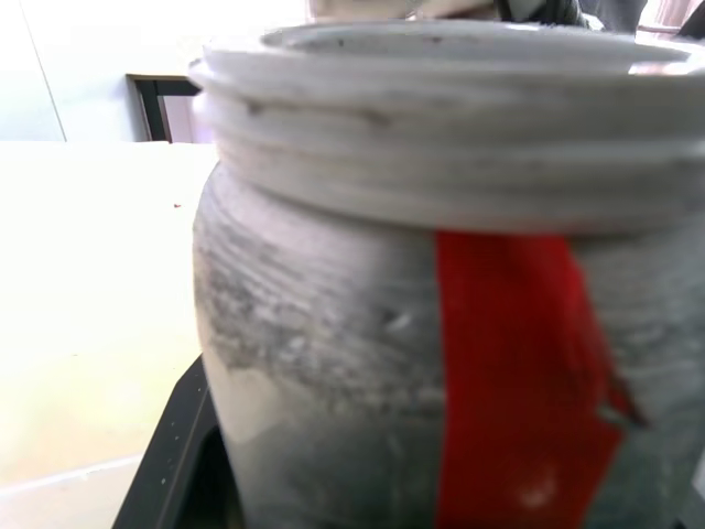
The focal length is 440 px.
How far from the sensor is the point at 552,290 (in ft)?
0.203

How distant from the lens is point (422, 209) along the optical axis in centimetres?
7.4

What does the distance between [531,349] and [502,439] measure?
0.48 inches

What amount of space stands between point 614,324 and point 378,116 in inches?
1.81

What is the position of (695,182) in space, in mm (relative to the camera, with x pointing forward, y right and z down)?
(76, 61, -15)

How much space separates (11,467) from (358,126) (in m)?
0.256

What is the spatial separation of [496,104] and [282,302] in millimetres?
45

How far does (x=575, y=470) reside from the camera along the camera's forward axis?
5.4 centimetres

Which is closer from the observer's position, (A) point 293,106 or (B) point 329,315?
(B) point 329,315

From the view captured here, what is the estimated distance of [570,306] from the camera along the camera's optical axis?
61mm

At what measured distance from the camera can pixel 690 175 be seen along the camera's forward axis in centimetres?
7.5

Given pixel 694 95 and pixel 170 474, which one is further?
pixel 694 95

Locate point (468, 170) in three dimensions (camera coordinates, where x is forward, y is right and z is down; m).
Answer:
(0.072, 0.019, -0.016)

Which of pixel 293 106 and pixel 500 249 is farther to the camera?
pixel 293 106

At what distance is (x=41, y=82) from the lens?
2.695ft

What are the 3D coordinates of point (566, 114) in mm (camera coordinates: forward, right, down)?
(74, 37, -26)

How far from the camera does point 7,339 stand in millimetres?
294

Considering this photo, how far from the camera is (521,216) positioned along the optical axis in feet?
0.233

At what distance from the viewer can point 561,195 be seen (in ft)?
0.234

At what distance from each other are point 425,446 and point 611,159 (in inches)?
2.22
